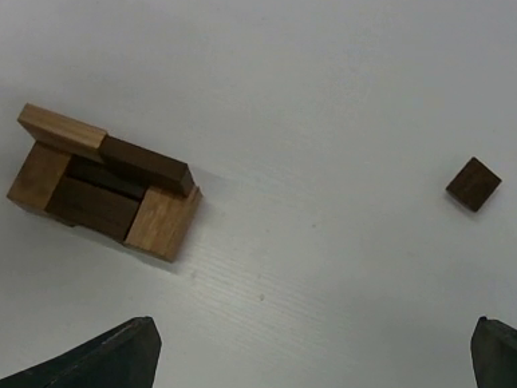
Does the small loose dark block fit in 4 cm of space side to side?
Yes
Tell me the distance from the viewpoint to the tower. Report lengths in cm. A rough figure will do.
Approx. 37 cm
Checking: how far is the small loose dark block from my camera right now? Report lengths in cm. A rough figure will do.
Approx. 40 cm
